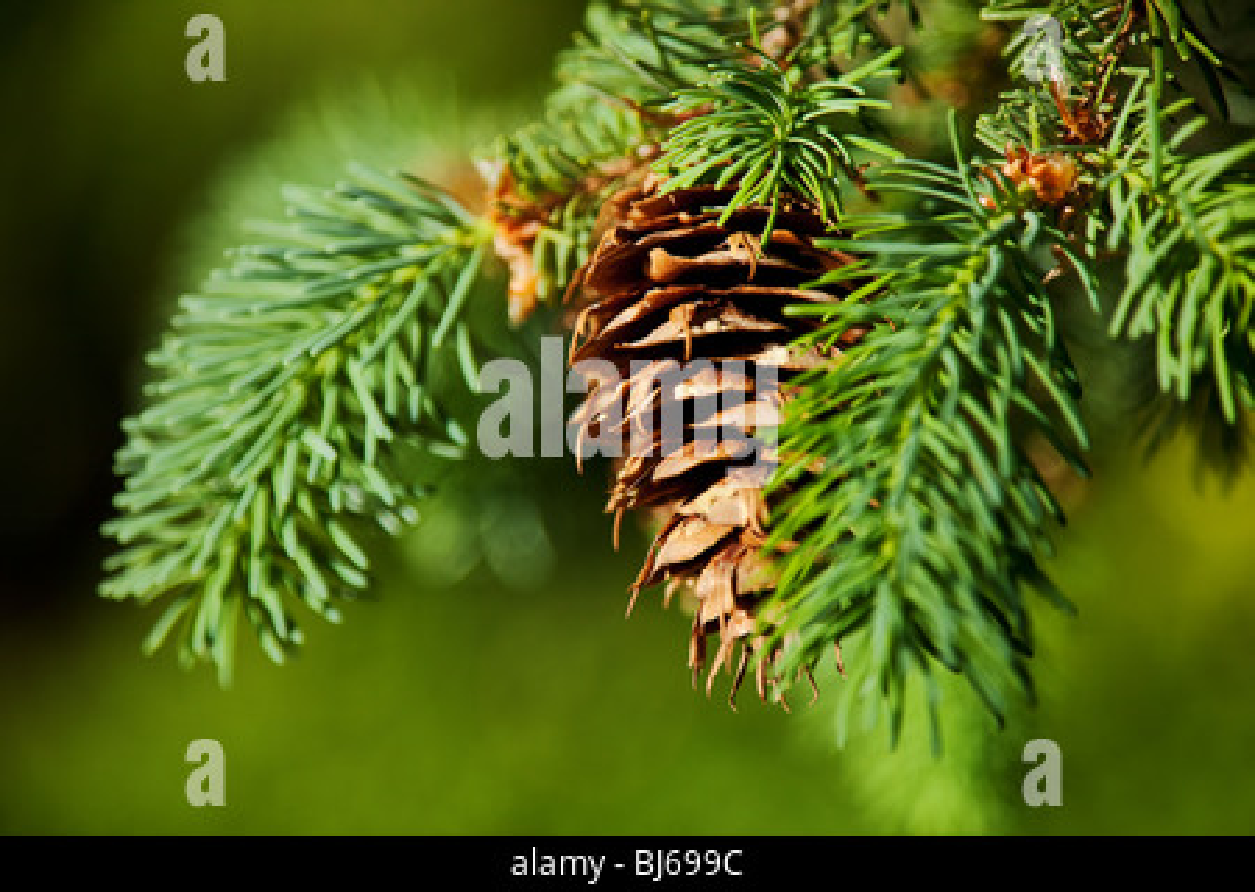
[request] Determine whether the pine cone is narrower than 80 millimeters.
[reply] yes
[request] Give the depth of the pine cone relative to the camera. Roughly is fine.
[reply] I'd estimate 217 millimeters.
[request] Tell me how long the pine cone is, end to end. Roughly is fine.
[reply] Looks like 70 millimeters.
